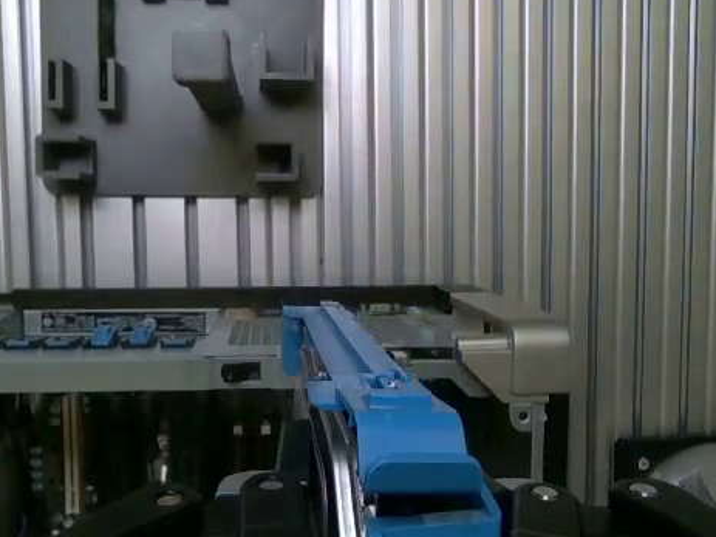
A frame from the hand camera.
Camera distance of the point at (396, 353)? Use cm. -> I'd say 32.3 cm.
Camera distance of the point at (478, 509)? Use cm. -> I'd say 11.5 cm.
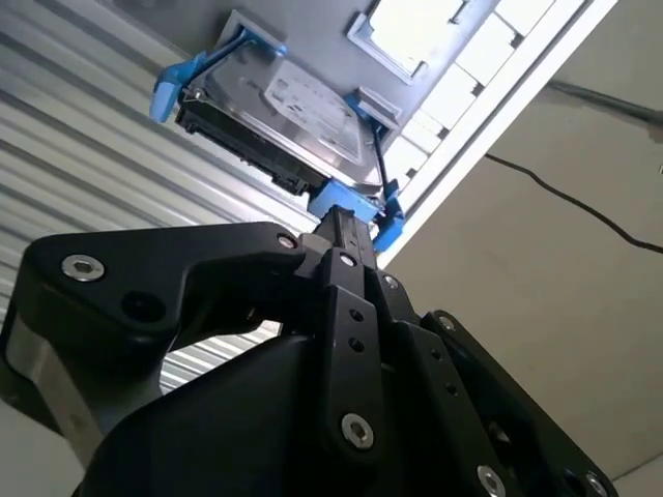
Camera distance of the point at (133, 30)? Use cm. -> I'd say 28.5 cm.
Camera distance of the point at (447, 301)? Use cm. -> I'd say 147.6 cm.
